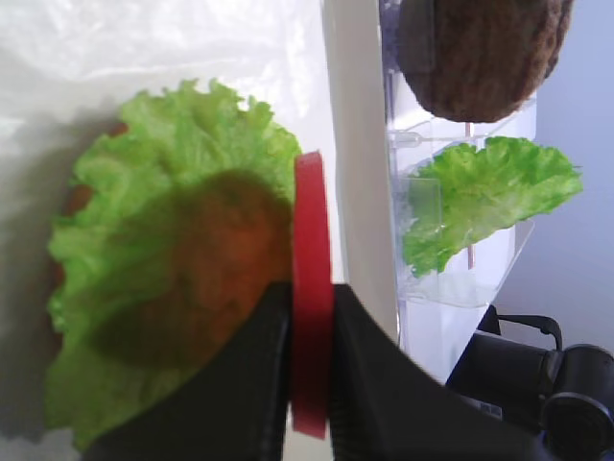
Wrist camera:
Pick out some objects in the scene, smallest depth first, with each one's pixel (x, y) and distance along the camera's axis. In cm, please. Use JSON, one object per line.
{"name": "white paper sheet", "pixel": [67, 66], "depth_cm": 12.4}
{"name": "green lettuce leaf", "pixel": [142, 303], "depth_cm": 12.4}
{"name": "brown bread bun", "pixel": [462, 60], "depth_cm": 24.6}
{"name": "green lettuce leaf", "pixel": [506, 182], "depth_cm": 28.2}
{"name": "clear plastic container", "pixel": [474, 277], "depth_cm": 47.6}

